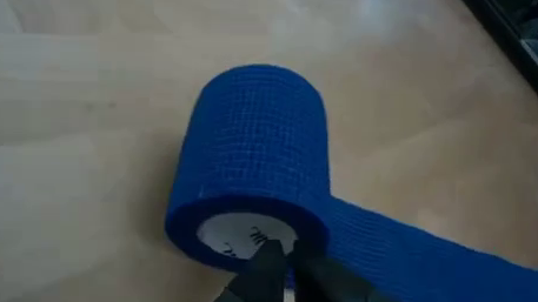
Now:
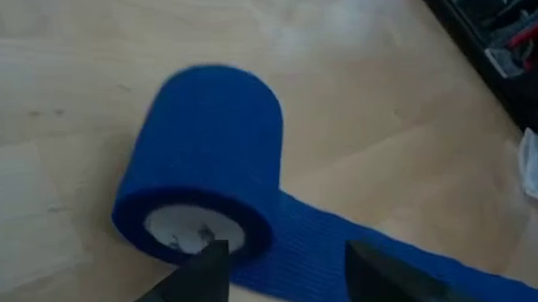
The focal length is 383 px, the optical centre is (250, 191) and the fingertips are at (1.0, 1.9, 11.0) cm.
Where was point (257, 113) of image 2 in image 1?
[303, 114]
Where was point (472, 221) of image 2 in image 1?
[512, 217]
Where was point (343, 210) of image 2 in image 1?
[384, 208]
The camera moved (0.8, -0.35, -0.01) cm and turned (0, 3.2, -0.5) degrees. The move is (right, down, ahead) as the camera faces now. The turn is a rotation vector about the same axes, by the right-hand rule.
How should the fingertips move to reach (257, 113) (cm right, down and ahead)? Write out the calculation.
Same point in image 1: (303, 114)
Lens distortion: small
Without the rotation = (303, 114) rotated by (0, -3.2, 0.5) degrees = (282, 115)
Disparity in x = 282 - 257 = 25 px
Pixels from centre = 282 - 250 = 32 px
Depth = (focal length * move right - pixels from centre * move ahead) / disparity = (383 * 0.8 - 32 * (-0.01)) / 25 = (306.4 - (-0.32)) / 25 = 306.72 / 25 = 12.3 cm
Right of the camera = (x - centre x) * depth / focal length = (257 - 250) * 12.3 / 383 = 0.2 cm
Down from the camera = (y - centre y) * depth / focal length = (113 - 191) * 12.3 / 383 = -2.5 cm
From the fingertips = (right, down, depth) - fingertips = (0.2, -2.5, 12.3) - (1.0, 1.9, 11.0) = (-0.8, -4.4, 1.3) cm
Would the fingertips close on that exact spot? no
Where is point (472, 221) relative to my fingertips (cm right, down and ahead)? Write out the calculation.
Same point in image 1: (512, 217)
Lens distortion: small
Without the rotation = (512, 217) rotated by (0, -3.2, 0.5) degrees = (482, 218)
Disparity in x = 482 - 472 = 10 px
Pixels from centre = 482 - 250 = 232 px
Depth = (focal length * move right - pixels from centre * move ahead) / disparity = (383 * 0.8 - 232 * (-0.01)) / 10 = (306.4 - (-2.32)) / 10 = 308.72 / 10 = 30.9 cm
Right of the camera ~ 18.1 cm
Down from the camera ~ 2.5 cm
From the fingertips = (right, down, depth) - fingertips = (18.1, 2.5, 30.9) - (1.0, 1.9, 11.0) = (17.1, 0.6, 19.9) cm
Would the fingertips close on that exact spot? no
